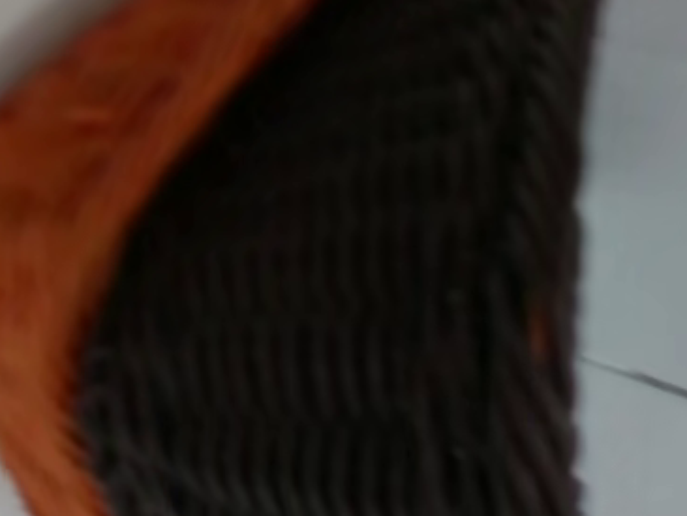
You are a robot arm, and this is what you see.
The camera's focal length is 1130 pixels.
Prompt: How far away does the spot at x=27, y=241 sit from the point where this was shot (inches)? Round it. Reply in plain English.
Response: Roughly 10 inches.

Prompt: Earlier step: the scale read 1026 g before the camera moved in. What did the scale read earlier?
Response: The scale read 1026 g.

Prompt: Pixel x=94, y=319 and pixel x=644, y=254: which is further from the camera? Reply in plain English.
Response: Pixel x=644, y=254 lies farther out.

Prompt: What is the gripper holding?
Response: No gripper can be clearly made out in this view, so nothing can be seen being held.

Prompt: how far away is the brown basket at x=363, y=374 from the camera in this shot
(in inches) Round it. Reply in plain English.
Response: It's 8 inches away.

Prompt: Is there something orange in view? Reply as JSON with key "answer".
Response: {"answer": "yes"}

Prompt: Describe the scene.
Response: A blurry close-up shows a dark, ribbed, woven-looking object filling the middle of the view. A soft-looking orange material curves along the left side. On the right is a pale grey surface crossed by a thin dark line.

